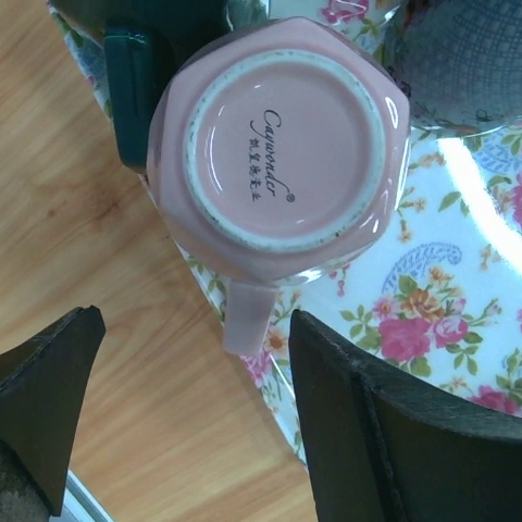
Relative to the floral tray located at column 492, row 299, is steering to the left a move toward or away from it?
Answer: away from
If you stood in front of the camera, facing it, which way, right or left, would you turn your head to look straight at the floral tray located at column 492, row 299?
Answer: left
